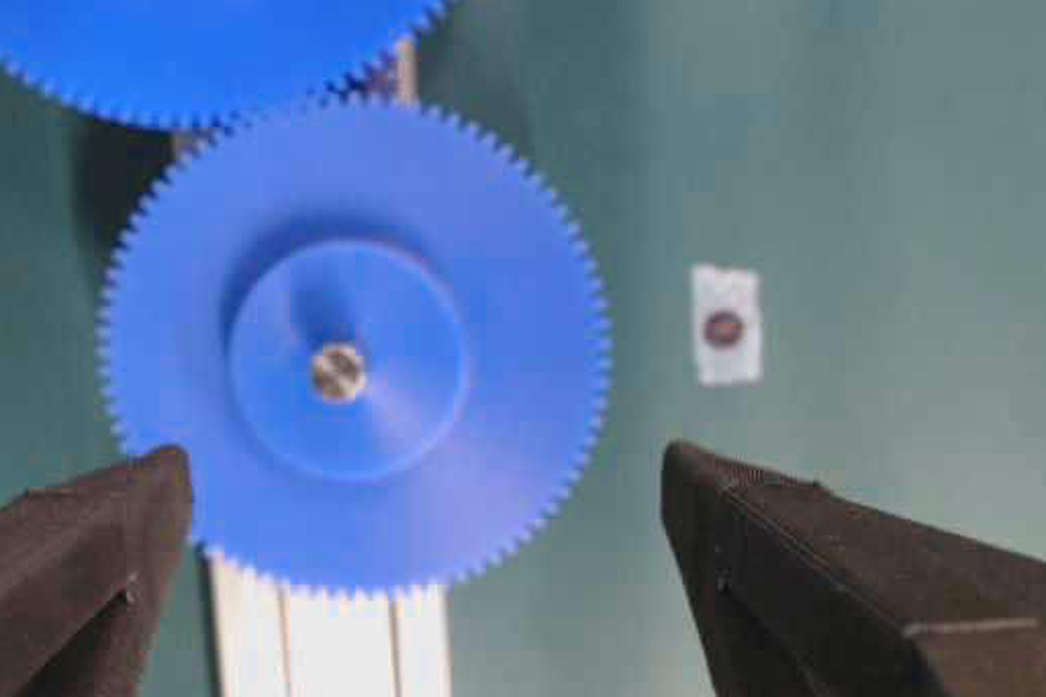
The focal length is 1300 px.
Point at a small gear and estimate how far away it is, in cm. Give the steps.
Pixel: (352, 313)
Edge pixels: (101, 347), (607, 347)
Size in the image = 607 - 101 = 506 px
True size ≈ 12.3 cm
Distance = focal length * true size / size in the image = 1300 * 12.3 / 506 = 31.6 cm
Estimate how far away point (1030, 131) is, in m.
0.350
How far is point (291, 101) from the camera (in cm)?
30.8
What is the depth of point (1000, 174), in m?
0.353
